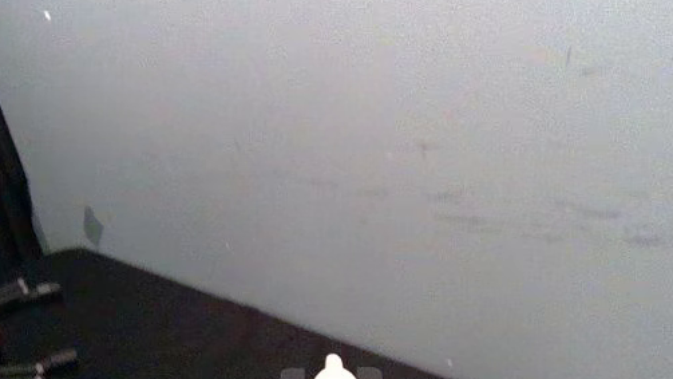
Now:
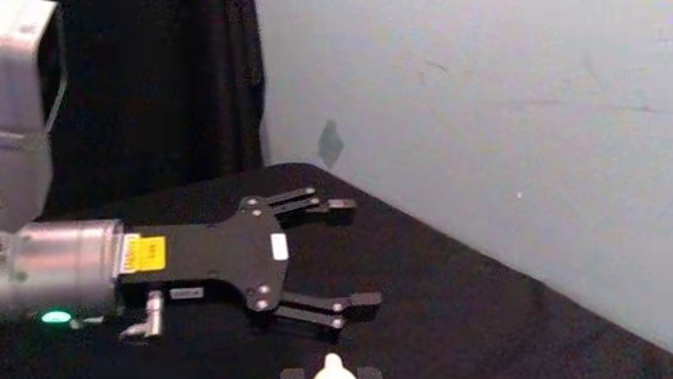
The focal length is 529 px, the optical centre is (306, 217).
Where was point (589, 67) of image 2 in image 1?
[242, 148]
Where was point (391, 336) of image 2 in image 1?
out of view
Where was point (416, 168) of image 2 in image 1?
[160, 237]
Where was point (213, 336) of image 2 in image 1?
out of view
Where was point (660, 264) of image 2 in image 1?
[319, 280]
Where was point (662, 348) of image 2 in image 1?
[335, 340]
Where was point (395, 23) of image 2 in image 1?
[115, 122]
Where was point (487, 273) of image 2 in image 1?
[220, 313]
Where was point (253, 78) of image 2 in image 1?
[13, 177]
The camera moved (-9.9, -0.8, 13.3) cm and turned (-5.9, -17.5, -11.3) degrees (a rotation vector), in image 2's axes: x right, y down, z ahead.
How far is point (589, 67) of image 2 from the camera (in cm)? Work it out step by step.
In image 1: (242, 148)
Lens distortion: small
Without the rotation = (242, 148) rotated by (5.9, 17.5, 11.3) degrees = (425, 95)
Disparity in x = 425 - 589 = -164 px
Pixels from centre = 425 - 306 = 119 px
Depth = (focal length * move right - pixels from centre * move ahead) / disparity = (529 * (-9.9) - 119 * 13.3) / (-164) = (-5237.1 - 1582.7) / (-164) = -6819.8 / (-164) = 41.6 cm
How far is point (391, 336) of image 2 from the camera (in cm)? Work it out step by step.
In image 1: out of view, so can't triangulate
Depth by eye ~ 44.4 cm
